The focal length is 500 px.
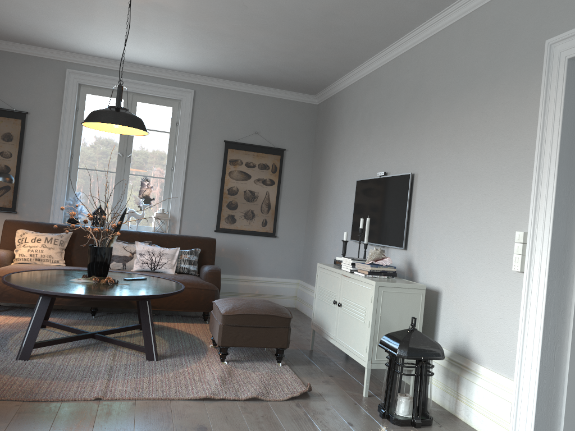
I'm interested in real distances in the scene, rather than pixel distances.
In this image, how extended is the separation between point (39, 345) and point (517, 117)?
133 inches

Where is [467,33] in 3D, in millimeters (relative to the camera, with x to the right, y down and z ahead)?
(1246, -1240, 3449)

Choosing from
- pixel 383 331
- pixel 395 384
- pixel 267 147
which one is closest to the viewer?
pixel 395 384

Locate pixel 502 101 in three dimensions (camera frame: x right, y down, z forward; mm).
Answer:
(1307, -674, 3022)

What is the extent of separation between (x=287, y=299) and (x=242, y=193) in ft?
4.83

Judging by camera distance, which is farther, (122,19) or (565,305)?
(122,19)

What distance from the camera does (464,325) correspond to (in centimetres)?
315

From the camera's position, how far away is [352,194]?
16.7 ft

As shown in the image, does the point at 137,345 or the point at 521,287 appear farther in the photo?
the point at 137,345

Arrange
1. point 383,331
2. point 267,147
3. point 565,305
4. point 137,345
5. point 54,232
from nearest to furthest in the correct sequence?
point 565,305, point 383,331, point 137,345, point 54,232, point 267,147

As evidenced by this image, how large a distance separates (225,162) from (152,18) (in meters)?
2.13

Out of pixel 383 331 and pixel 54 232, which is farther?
pixel 54 232

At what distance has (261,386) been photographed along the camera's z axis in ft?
10.4

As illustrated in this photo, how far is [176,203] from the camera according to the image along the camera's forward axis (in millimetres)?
6004

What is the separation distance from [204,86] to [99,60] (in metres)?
1.21

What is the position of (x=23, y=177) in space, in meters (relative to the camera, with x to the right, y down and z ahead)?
(-2.95, -0.39, 5.57)

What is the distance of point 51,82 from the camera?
222 inches

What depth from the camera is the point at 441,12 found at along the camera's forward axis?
365 cm

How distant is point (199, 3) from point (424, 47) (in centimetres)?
183

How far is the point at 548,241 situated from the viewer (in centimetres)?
255

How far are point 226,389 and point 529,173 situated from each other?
2184 mm

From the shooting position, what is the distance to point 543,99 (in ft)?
8.71

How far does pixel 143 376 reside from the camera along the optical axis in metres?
3.17
